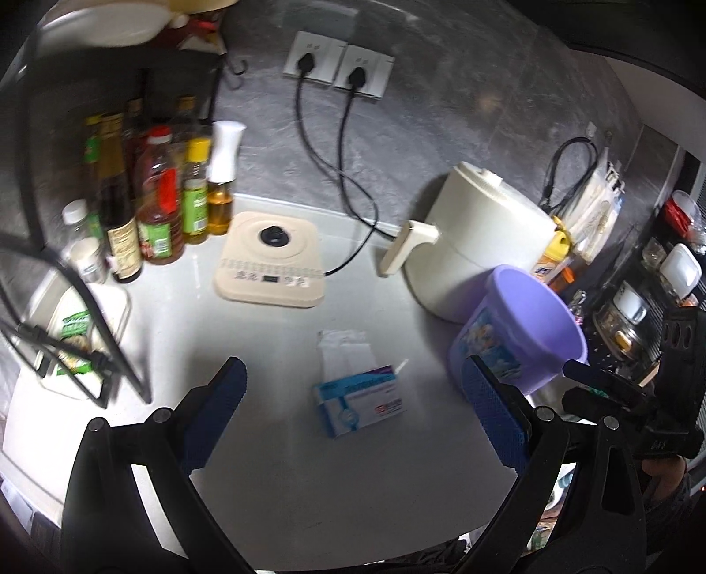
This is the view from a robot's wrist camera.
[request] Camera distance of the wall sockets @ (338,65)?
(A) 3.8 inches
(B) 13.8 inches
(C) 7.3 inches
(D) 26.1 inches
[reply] (B)
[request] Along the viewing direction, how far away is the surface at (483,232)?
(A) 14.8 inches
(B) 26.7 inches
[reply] (A)
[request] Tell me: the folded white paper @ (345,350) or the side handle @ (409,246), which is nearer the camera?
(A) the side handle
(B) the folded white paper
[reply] (B)
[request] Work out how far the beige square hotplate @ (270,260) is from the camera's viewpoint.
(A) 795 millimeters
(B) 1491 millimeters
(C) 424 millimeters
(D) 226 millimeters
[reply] (C)
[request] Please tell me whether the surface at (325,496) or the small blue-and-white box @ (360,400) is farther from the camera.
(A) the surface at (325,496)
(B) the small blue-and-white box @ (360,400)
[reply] (B)
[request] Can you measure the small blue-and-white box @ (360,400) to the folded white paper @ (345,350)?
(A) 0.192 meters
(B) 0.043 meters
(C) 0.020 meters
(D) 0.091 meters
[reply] (D)
